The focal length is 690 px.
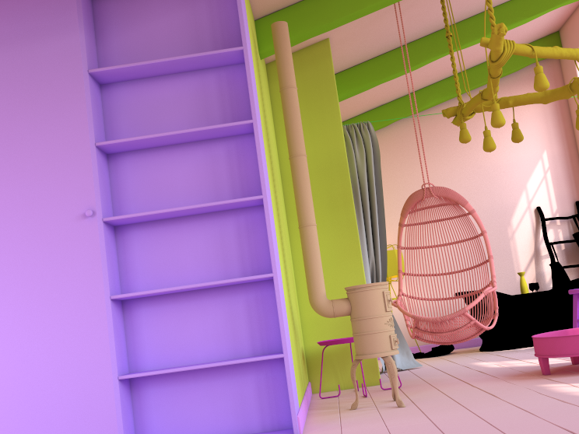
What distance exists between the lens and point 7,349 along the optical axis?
159 inches

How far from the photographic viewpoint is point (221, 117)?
14.6 ft

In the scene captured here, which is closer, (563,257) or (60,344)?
(60,344)

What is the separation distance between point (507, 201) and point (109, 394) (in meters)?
6.92

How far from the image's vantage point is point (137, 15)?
180 inches

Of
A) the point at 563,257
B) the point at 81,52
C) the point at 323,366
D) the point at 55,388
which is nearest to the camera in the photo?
the point at 55,388

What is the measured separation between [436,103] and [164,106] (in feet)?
19.4

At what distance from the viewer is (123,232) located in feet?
14.4

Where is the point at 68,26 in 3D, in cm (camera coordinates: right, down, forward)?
(-138, -119, 432)

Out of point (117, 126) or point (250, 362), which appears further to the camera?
point (117, 126)

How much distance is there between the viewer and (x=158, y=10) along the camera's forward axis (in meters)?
4.58

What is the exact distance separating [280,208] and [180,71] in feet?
4.79

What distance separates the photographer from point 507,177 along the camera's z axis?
31.2ft

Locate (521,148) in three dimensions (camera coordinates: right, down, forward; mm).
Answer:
(3217, -942, 9554)

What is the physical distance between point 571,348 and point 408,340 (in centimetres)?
447

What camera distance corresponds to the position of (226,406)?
4.18 metres

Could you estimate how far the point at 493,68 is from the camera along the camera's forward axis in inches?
188

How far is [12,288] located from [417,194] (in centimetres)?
328

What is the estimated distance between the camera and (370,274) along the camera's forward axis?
7.46 m

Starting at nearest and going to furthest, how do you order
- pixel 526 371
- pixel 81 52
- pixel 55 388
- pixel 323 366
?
pixel 55 388, pixel 81 52, pixel 526 371, pixel 323 366

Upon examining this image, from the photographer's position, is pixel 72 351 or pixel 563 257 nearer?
pixel 72 351

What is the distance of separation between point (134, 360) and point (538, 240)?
6723 millimetres

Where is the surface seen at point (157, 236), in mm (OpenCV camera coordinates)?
(-832, 125, 4354)
